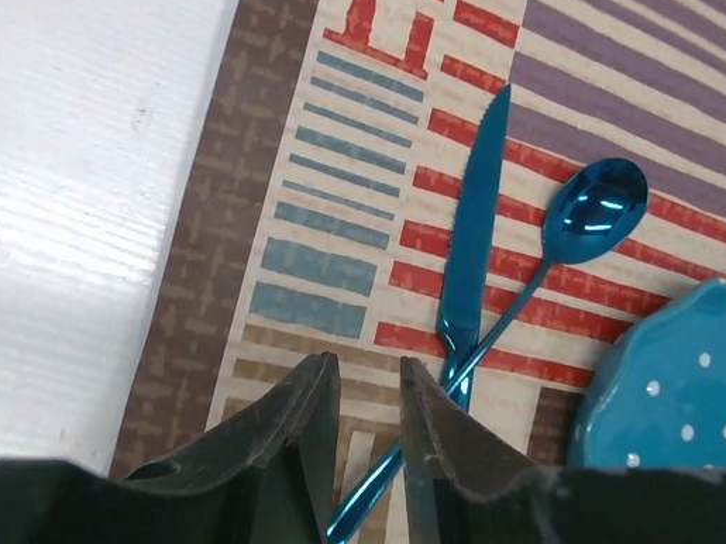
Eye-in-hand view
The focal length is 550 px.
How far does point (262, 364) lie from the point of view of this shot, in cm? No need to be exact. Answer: It's roughly 21 centimetres from the lens.
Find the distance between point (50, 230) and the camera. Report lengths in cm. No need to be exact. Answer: Point (50, 230) sits about 19 centimetres away.
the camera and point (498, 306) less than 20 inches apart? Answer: Yes
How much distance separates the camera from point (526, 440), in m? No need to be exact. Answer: 0.25 metres, roughly.
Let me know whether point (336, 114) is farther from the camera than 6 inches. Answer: Yes
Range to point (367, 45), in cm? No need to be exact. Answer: Its depth is about 23 centimetres.
